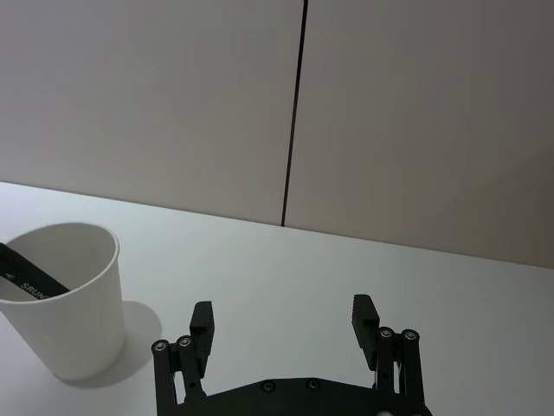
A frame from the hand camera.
From the lens, the spot at (x=207, y=227) is about 0.477 m away.
The depth offset of the spot at (x=225, y=280) relative to the spot at (x=345, y=392) is 0.288 m.
The segment joining the spot at (x=207, y=227) and the spot at (x=216, y=143) has a length of 0.119 m.
By my estimate, the spot at (x=314, y=264) is 0.430 m from the camera.
The vector from the spot at (x=525, y=215) to the spot at (x=225, y=280) has a length of 0.371 m.
